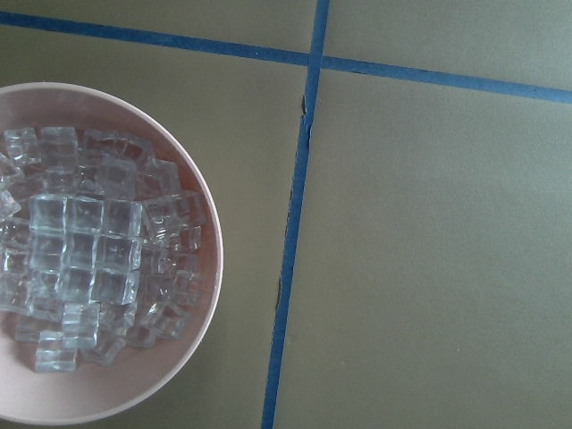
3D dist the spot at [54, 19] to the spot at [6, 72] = 5.8 centimetres
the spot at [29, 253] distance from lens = 28.6 centimetres
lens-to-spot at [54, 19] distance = 32.7 centimetres
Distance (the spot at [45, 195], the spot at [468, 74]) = 33.4 centimetres
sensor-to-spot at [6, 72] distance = 32.8 centimetres
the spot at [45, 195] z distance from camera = 28.0 centimetres
